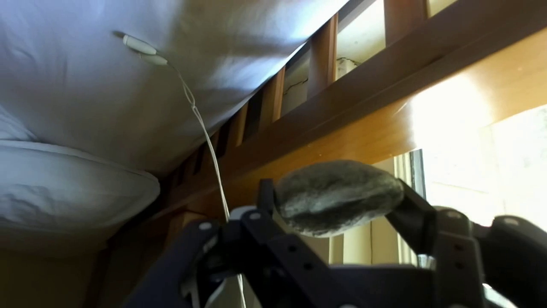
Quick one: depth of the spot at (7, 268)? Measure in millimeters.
986 mm.
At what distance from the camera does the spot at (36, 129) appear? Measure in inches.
23.1 in.
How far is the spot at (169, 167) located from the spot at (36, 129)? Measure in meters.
0.248 m.
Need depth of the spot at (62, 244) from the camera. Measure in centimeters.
74.7 cm.
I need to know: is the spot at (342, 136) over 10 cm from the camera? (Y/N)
Y.
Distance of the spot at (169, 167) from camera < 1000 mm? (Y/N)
Y.
